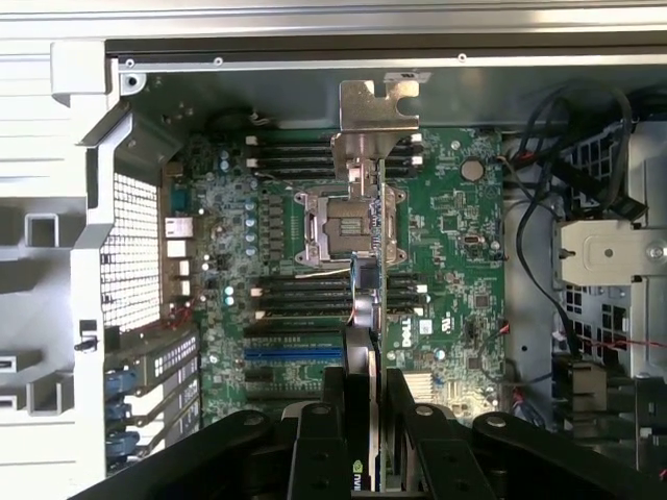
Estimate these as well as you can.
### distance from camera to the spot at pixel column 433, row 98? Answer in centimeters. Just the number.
30.8

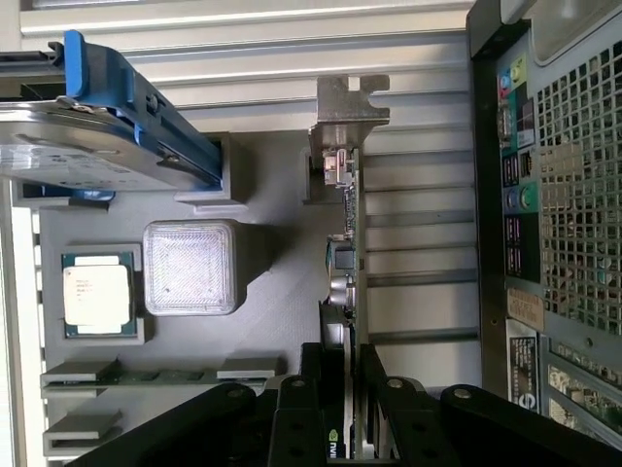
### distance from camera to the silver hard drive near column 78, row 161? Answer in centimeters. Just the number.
15.7

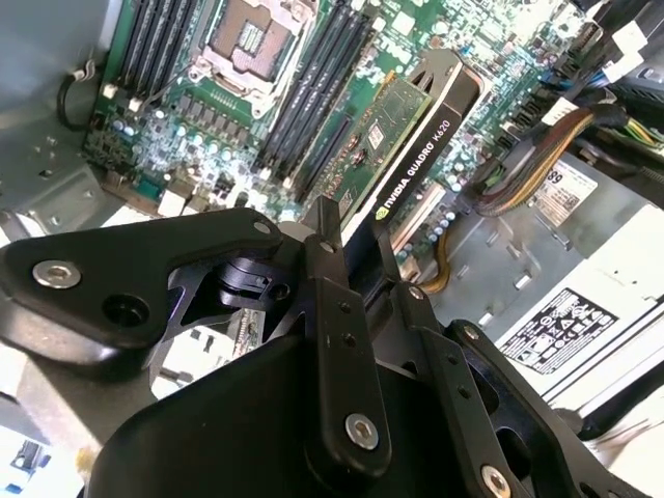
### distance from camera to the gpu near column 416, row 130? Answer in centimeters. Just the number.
13.4

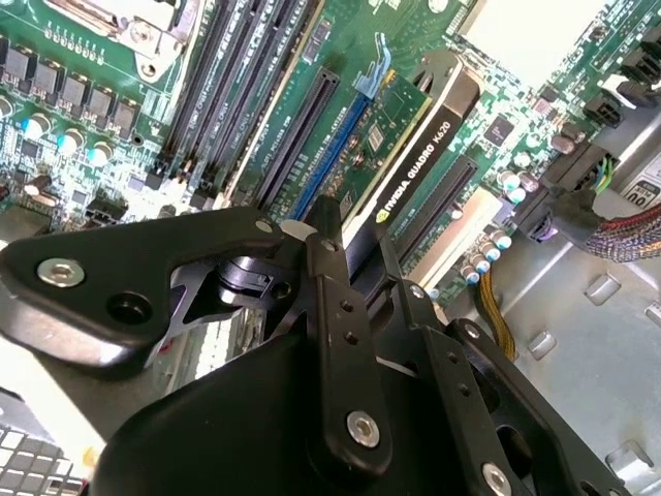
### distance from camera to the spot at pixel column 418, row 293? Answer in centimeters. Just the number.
12.4

